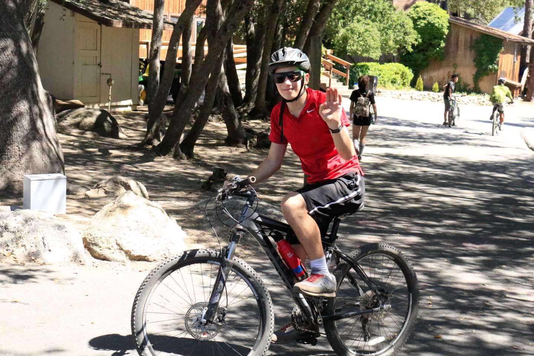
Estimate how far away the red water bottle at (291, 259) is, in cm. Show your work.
Edge pixels: (279, 240), (303, 278)
True span ~ 27.3 cm
Span in pixels = sqrt((303 - 279)**2 + (278 - 240)**2) = 45 px
Focal length ~ 680 px
Distance from the camera = focal length * true span / span in pixels = 680 * 27.3 / 45 = 412.5 cm
